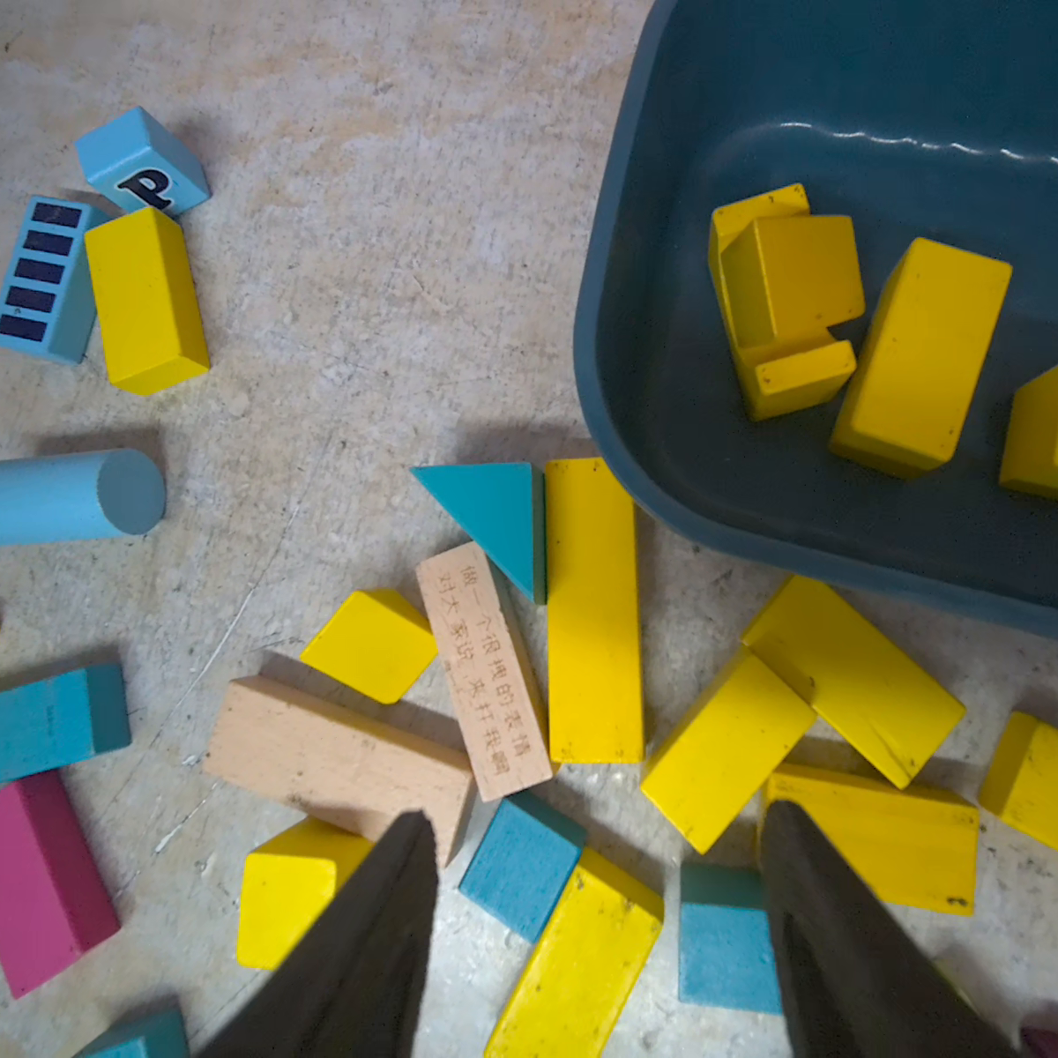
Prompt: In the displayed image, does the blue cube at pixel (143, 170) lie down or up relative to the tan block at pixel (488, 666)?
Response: Up

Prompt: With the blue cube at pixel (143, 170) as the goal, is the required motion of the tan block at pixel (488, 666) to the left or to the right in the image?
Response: Left

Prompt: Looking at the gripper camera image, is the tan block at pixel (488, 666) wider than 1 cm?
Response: Yes

